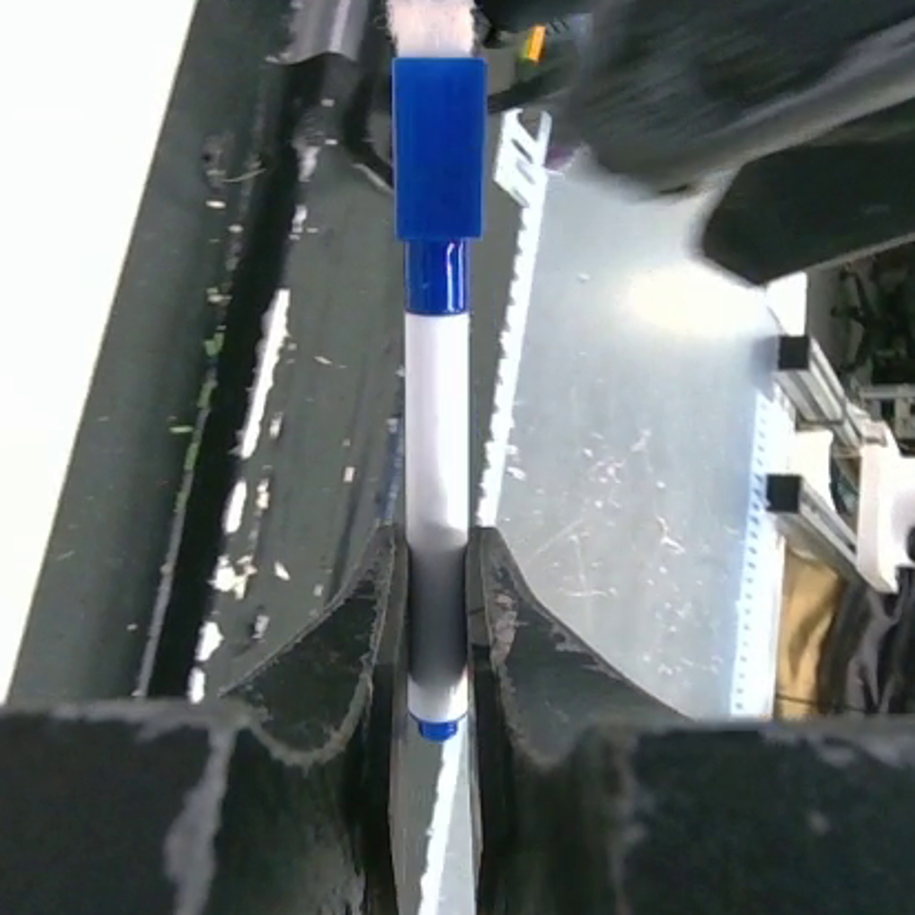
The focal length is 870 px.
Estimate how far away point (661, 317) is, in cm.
47.6
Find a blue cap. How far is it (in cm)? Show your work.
Pixel: (441, 91)
Endpoints: (439, 58), (439, 240)
Size in pixels = 240 - 58 = 182 px
Actual size ~ 2.2 cm
Depth = focal length * actual size / size in pixels = 870 * 2.2 / 182 = 10.5 cm
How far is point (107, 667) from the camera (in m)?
0.205
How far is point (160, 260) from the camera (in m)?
0.222
